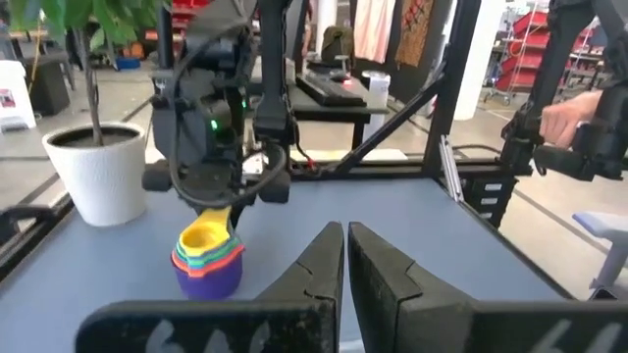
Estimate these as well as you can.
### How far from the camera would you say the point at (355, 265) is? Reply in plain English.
Roughly 8.9 cm.

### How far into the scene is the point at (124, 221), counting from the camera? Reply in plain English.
Depth: 50.8 cm.

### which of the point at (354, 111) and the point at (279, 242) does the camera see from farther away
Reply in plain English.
The point at (354, 111).

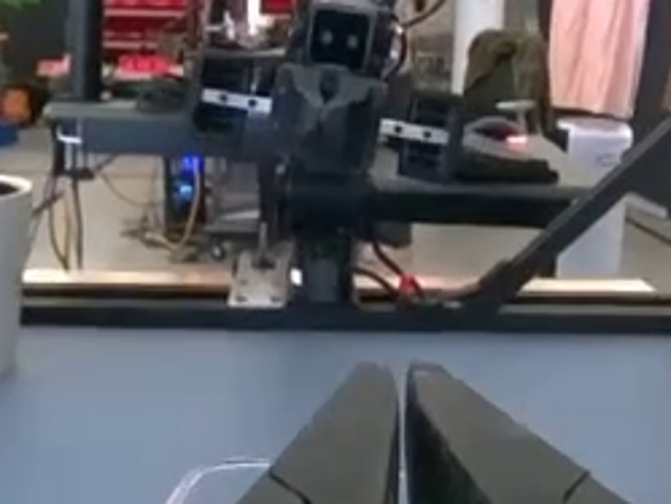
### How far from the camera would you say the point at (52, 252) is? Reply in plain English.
Roughly 139.3 cm.

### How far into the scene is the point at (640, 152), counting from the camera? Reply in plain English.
Depth: 74.9 cm.

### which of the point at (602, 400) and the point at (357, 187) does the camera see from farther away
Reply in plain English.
The point at (357, 187).

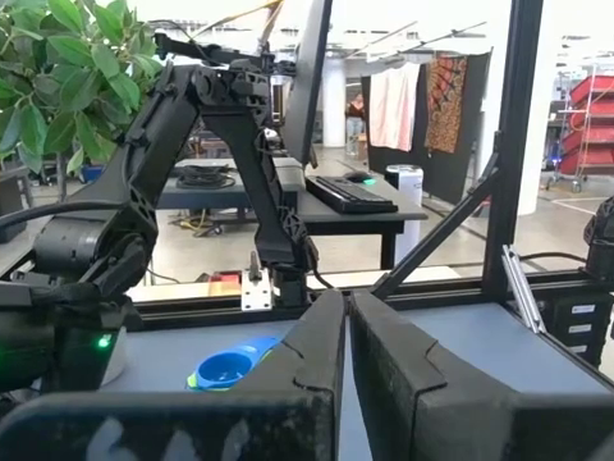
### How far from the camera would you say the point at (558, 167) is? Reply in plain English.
Roughly 502.7 cm.

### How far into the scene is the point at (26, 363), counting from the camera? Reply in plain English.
Depth: 25.4 cm.

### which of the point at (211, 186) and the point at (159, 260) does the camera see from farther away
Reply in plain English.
The point at (159, 260).

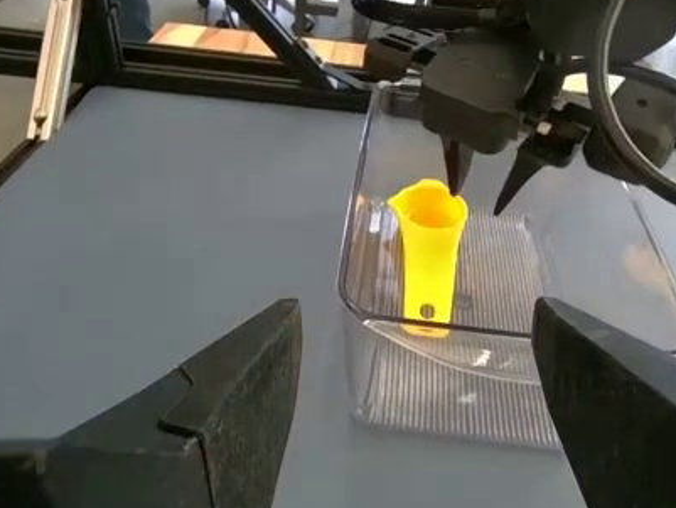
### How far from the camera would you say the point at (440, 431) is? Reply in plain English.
Roughly 28.6 cm.

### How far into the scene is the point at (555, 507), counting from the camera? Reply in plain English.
Depth: 25.7 cm.

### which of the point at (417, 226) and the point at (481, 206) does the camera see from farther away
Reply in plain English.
The point at (481, 206).

